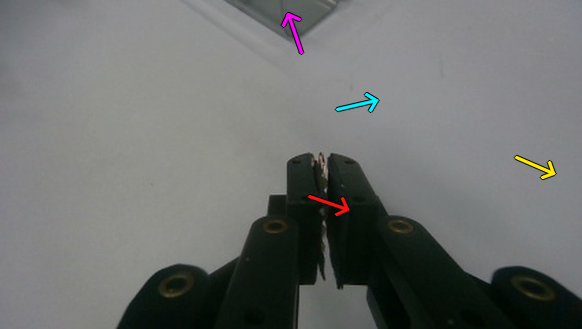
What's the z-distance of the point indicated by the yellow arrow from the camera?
About 159 mm.

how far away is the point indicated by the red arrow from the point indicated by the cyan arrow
About 131 mm.

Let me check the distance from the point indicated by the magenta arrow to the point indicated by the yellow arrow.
About 197 mm.

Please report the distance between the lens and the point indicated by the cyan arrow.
About 188 mm.

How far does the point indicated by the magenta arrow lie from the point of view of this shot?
About 225 mm.

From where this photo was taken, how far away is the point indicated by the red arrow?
About 74 mm.

